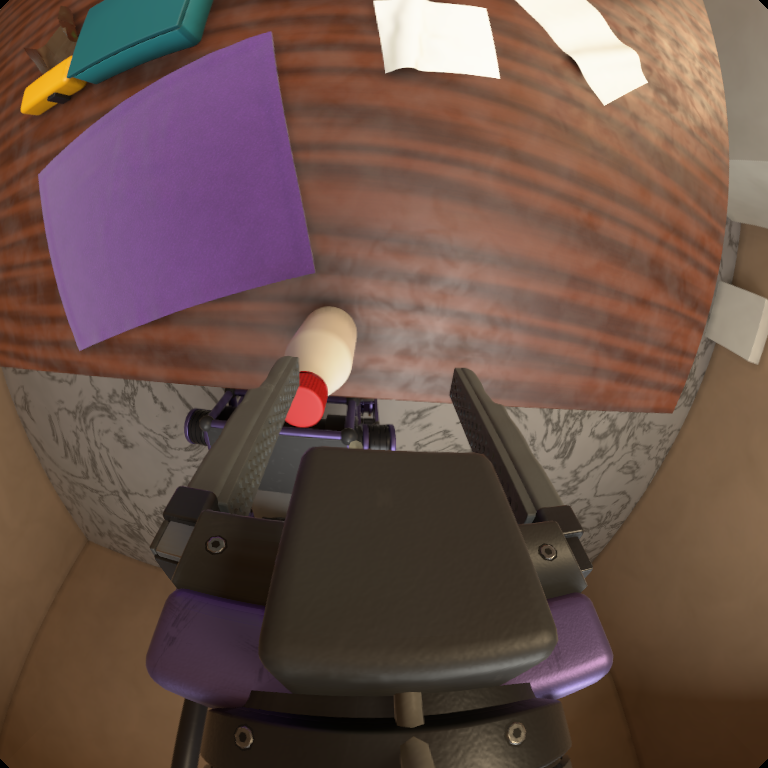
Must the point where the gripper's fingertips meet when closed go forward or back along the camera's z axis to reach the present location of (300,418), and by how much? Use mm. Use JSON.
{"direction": "forward", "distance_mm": 42}

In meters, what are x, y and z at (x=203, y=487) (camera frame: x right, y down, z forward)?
(-0.049, 0.028, 0.076)

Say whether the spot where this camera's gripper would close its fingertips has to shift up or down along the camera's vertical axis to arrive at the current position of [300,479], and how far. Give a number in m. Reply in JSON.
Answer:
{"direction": "down", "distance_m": 0.017}

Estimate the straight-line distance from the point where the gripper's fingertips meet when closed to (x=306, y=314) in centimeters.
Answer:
20.1

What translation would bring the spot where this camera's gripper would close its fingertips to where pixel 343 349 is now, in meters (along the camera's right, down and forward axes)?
(-0.029, -0.024, 0.092)

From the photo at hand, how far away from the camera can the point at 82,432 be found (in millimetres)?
1327

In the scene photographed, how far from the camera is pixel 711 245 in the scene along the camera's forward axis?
0.284 m

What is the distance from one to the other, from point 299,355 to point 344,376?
4.3 centimetres

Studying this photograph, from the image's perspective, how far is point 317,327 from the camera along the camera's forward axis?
26.4cm

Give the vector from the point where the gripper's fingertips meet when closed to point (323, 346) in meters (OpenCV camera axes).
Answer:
(-0.043, -0.025, 0.078)

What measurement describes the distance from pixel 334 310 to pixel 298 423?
0.149 metres

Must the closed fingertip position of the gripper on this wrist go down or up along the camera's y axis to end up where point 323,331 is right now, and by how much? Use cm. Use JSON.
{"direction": "up", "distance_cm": 3.9}

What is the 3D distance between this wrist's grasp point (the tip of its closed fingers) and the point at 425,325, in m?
0.196

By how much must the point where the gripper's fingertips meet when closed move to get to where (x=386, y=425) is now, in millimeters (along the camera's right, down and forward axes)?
(10, 99, 568)

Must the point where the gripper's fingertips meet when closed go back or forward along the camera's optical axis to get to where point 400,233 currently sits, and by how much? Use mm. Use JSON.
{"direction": "forward", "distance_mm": 134}

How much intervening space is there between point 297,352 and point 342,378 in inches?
1.67

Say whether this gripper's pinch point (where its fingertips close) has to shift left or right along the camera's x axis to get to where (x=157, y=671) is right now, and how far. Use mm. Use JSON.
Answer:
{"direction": "left", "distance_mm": 30}

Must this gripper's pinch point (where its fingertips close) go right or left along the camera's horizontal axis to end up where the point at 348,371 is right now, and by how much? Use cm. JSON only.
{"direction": "left", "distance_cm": 2.6}

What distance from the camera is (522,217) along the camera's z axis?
29.3 cm

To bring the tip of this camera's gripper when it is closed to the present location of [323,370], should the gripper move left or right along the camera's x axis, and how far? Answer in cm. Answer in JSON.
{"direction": "left", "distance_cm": 4.0}
